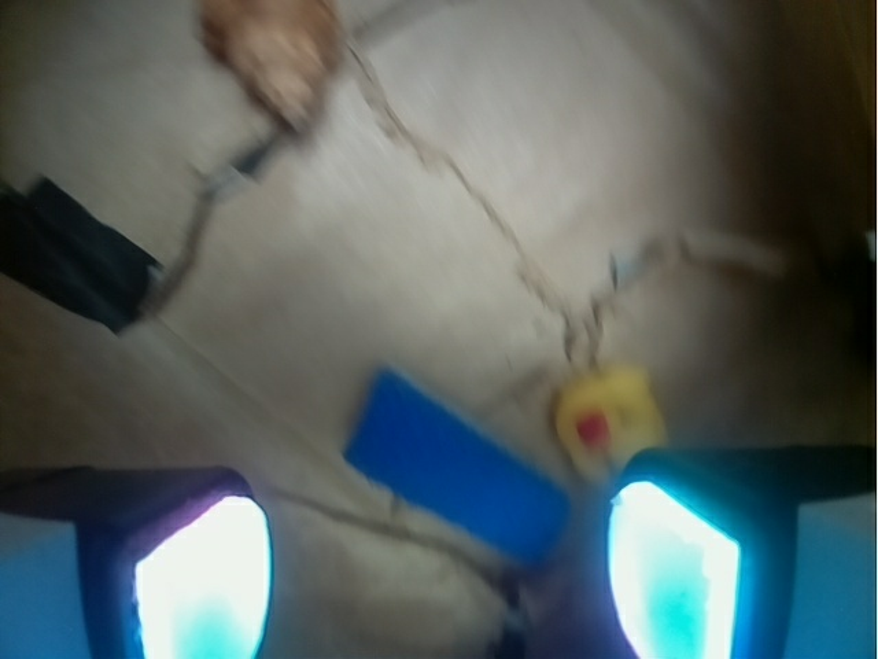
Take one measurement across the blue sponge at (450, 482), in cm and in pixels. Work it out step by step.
True size ≈ 2.6 cm
Edges: (433, 511), (480, 435)
Size in pixels = √((480 − 433)² + (511 − 435)²) = 89 px
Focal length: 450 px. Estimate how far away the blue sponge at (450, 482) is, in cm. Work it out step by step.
Distance = focal length × true size ÷ size in pixels = 450 × 2.6 ÷ 89 = 13.1 cm
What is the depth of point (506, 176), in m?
0.134
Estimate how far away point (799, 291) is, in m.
0.136
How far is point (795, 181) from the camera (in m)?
0.131
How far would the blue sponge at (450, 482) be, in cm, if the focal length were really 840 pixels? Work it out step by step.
Distance = focal length × true size ÷ size in pixels = 840 × 2.6 ÷ 89 = 24.5 cm
